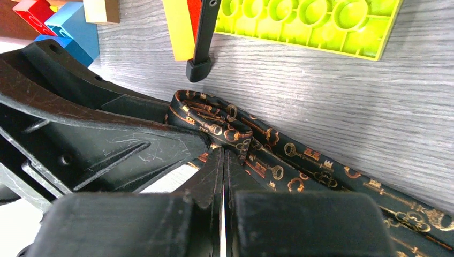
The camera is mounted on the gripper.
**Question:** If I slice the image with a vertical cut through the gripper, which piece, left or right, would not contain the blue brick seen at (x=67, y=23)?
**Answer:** Right.

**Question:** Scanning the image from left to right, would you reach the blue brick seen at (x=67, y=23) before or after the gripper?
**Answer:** Before.

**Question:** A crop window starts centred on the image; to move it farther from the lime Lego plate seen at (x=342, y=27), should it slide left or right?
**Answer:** Left.

